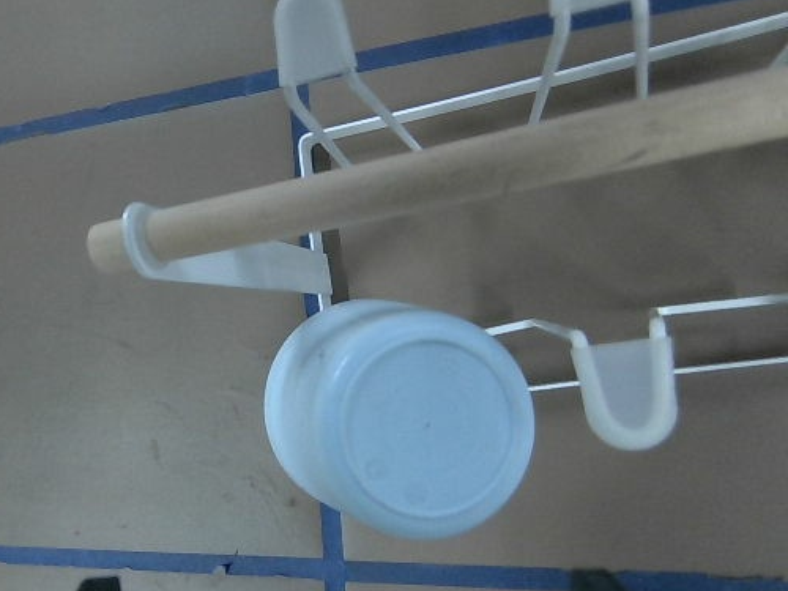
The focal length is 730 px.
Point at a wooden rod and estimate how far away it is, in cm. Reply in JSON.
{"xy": [736, 112], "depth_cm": 14.2}
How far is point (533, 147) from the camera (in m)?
0.153
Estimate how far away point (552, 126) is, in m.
0.153
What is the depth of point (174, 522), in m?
0.380
